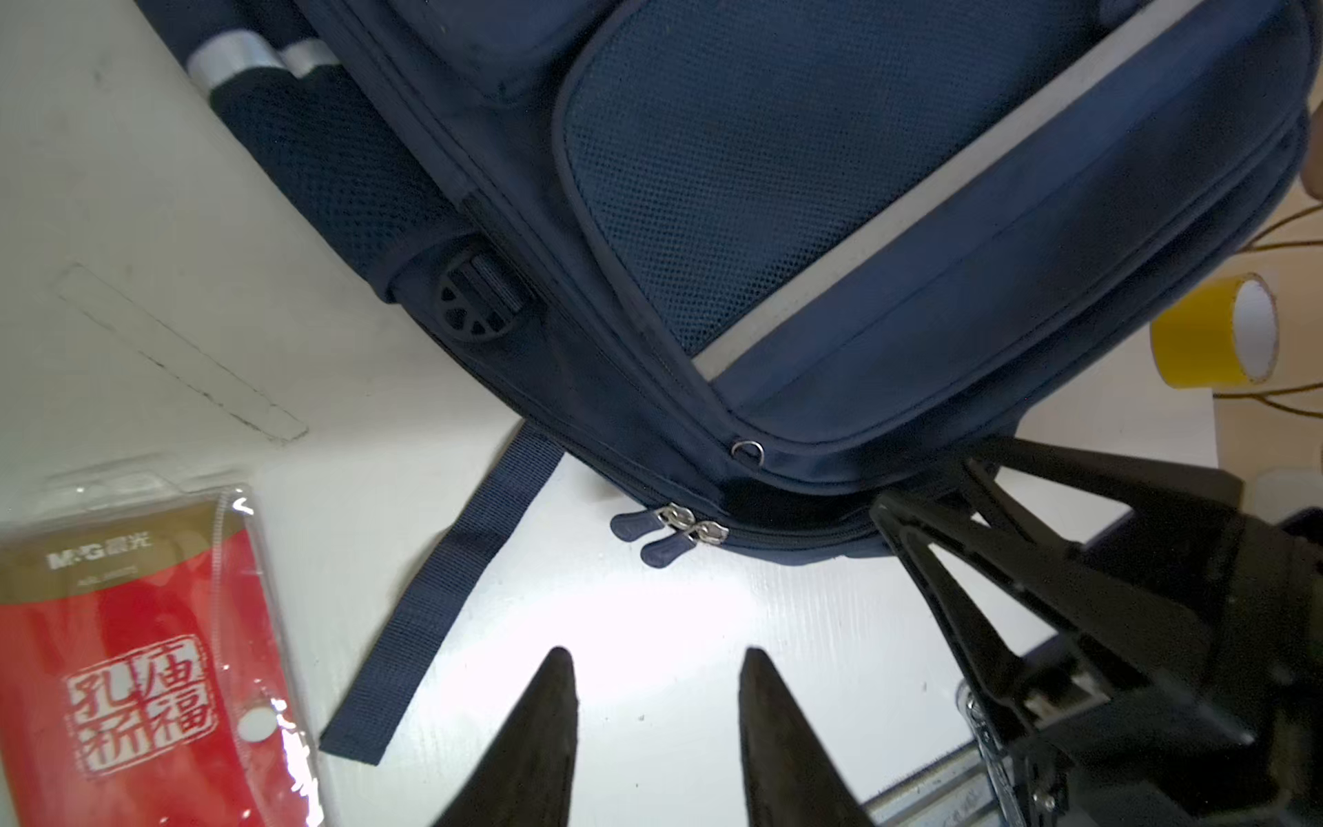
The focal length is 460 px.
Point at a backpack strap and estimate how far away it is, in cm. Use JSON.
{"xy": [379, 696], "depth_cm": 19.1}
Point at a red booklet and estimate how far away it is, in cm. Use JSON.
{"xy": [149, 716], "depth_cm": 16.5}
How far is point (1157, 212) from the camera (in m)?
0.164
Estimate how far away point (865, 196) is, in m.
0.151
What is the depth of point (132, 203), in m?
0.169
